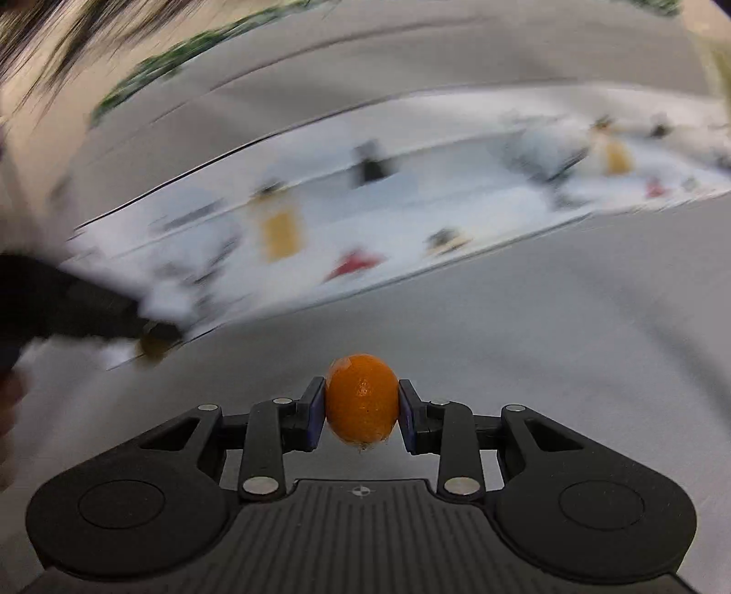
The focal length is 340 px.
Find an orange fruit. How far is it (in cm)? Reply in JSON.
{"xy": [361, 388], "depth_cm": 12.0}
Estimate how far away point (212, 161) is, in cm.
47.7
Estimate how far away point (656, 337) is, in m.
0.23
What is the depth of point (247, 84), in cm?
43.2
